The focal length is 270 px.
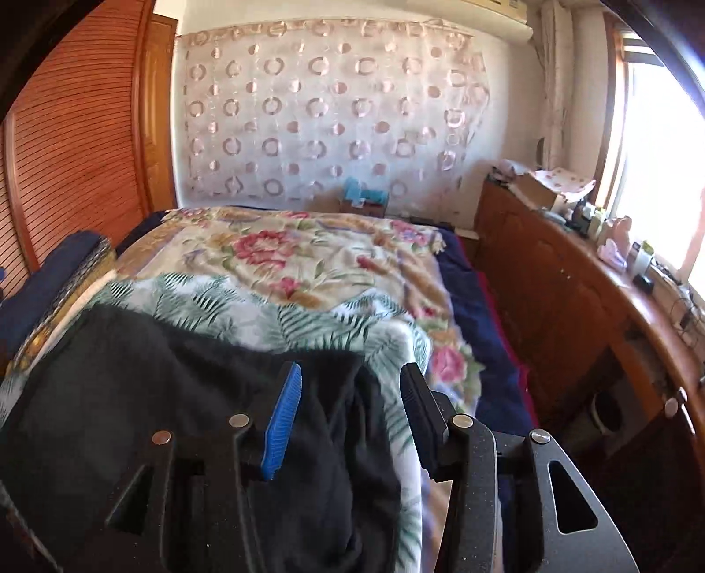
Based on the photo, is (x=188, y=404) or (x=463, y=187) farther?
(x=463, y=187)

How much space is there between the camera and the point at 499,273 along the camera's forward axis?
1.501 meters

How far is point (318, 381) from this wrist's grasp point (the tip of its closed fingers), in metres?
0.175

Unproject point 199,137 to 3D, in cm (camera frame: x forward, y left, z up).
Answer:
(150.8, 111.5, 119.6)

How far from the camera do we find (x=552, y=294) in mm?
1019

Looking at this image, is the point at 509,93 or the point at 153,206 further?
the point at 509,93

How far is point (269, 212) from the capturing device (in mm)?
1272

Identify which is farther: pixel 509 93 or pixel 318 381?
pixel 509 93

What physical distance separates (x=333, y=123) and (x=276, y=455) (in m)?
1.895

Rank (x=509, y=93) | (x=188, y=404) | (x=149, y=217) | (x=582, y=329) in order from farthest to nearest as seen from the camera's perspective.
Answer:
(x=509, y=93)
(x=149, y=217)
(x=582, y=329)
(x=188, y=404)

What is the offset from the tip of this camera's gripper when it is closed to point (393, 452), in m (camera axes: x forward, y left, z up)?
(0.110, -0.040, -0.114)

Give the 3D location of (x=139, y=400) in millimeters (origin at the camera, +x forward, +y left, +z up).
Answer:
(235, 253, -119)

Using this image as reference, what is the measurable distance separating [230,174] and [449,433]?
2.125 metres

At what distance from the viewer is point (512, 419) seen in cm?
47.5

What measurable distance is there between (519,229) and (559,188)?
1.179 ft

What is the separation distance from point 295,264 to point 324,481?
2.698 feet

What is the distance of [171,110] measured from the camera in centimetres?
132.1

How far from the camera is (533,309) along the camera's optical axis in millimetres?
1158

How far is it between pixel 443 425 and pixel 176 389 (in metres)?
0.306

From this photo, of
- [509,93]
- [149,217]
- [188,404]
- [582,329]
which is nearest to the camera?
[188,404]

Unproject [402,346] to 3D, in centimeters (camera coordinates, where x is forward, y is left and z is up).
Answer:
(34.6, -6.6, -6.0)

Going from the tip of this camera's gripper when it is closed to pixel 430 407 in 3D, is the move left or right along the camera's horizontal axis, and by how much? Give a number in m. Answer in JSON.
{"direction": "right", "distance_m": 0.026}

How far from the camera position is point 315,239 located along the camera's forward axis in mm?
1101

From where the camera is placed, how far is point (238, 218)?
119.5 centimetres

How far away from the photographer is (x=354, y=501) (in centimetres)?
20.1

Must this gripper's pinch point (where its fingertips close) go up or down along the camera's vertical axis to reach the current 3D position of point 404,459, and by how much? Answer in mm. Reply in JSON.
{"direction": "down", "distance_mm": 120}

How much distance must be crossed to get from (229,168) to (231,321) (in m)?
1.814
